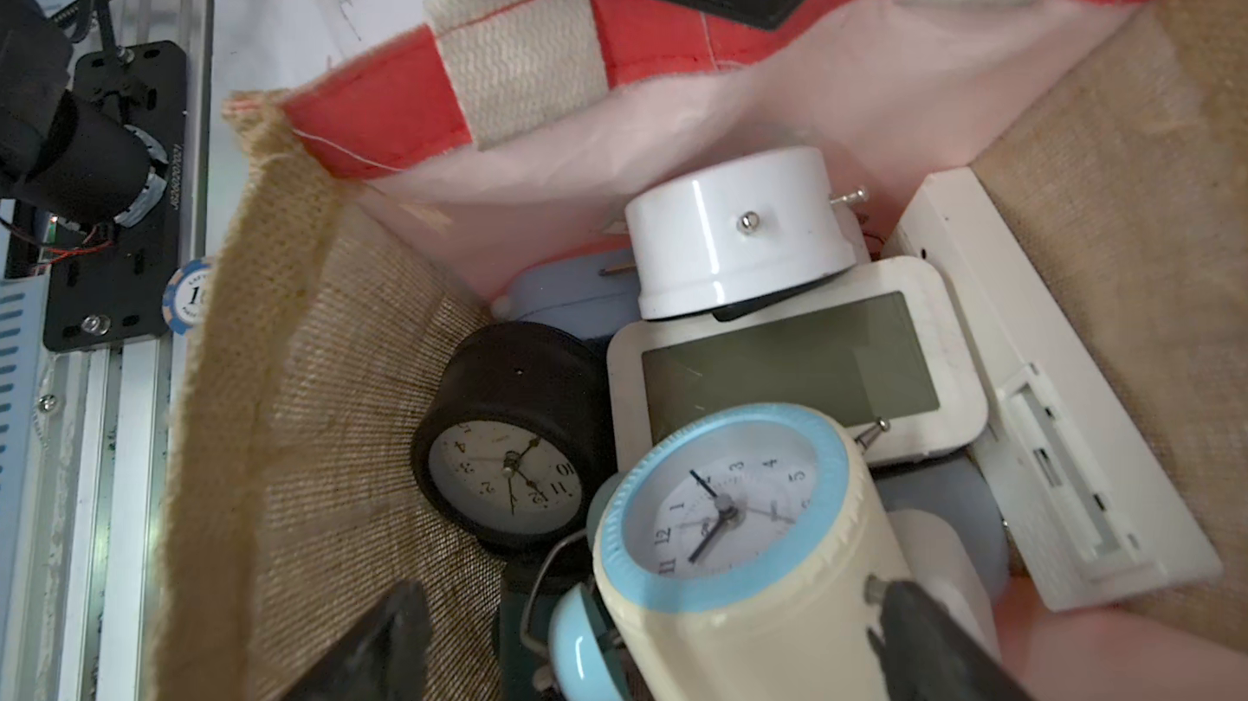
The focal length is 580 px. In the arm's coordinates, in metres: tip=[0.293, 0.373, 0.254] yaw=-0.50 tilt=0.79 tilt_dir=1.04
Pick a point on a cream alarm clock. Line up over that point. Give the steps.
Cream alarm clock: pixel (740, 601)
Spot straight below the gripper: (649, 580)
Error right in the image ≈ 0.021 m
Error up in the image ≈ -0.002 m
Image right, in the arm's axes = (cos(yaw), sin(yaw)) = (cos(-0.50), sin(-0.50)) = (0.878, -0.479)
Image up, in the arm's axes = (-sin(yaw), cos(yaw)) = (0.479, 0.878)
Move = error right × image right + error up × image up = 0.021 × (0.878, -0.479) + (-0.002) × (0.479, 0.878) = (0.017, -0.012) m
Goal = tip + move = (0.293, 0.373) + (0.017, -0.012) = (0.310, 0.361) m
Length of the move = √(0.017² + (-0.012)²) = 0.021 m
Lined up already (within 0.02 m)? 0.021 ≥ 0.02, so no
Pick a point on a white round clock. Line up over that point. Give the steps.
White round clock: pixel (740, 234)
Spot straight below the gripper: (649, 580)
Error right in the image ≈ 0.029 m
Error up in the image ≈ 0.097 m
Image right, in the arm's axes = (cos(yaw), sin(yaw)) = (cos(-0.50), sin(-0.50)) = (0.878, -0.479)
Image up, in the arm's axes = (-sin(yaw), cos(yaw)) = (0.479, 0.878)
Move = error right × image right + error up × image up = 0.029 × (0.878, -0.479) + 0.097 × (0.479, 0.878) = (0.072, 0.071) m
Goal = tip + move = (0.293, 0.373) + (0.072, 0.071) = (0.365, 0.444) m
Length of the move = √(0.072² + 0.071²) = 0.101 m
Lined up already (within 0.02 m)? 0.101 ≥ 0.02, so no
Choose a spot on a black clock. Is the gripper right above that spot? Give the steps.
Black clock: pixel (511, 462)
Spot straight below the gripper: (649, 580)
Error right in the image ≈ -0.055 m
Error up in the image ≈ 0.032 m
Image right, in the arm's axes = (cos(yaw), sin(yaw)) = (cos(-0.50), sin(-0.50)) = (0.878, -0.479)
Image up, in the arm's axes = (-sin(yaw), cos(yaw)) = (0.479, 0.878)
Move = error right × image right + error up × image up = -0.055 × (0.878, -0.479) + 0.032 × (0.479, 0.878) = (-0.033, 0.054) m
Goal = tip + move = (0.293, 0.373) + (-0.033, 0.054) = (0.260, 0.427) m
Length of the move = √((-0.033)² + 0.054²) = 0.063 m
Lined up (within 0.02 m)? 0.063 ≥ 0.02, so no
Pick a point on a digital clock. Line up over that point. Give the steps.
Digital clock: pixel (792, 367)
Spot straight below the gripper: (649, 580)
Error right in the image ≈ 0.056 m
Error up in the image ≈ 0.065 m
Image right, in the arm's axes = (cos(yaw), sin(yaw)) = (cos(-0.50), sin(-0.50)) = (0.878, -0.479)
Image up, in the arm's axes = (-sin(yaw), cos(yaw)) = (0.479, 0.878)
Move = error right × image right + error up × image up = 0.056 × (0.878, -0.479) + 0.065 × (0.479, 0.878) = (0.080, 0.030) m
Goal = tip + move = (0.293, 0.373) + (0.080, 0.030) = (0.373, 0.403) m
Length of the move = √(0.080² + 0.030²) = 0.085 m
Lined up already (within 0.02 m)? 0.085 ≥ 0.02, so no
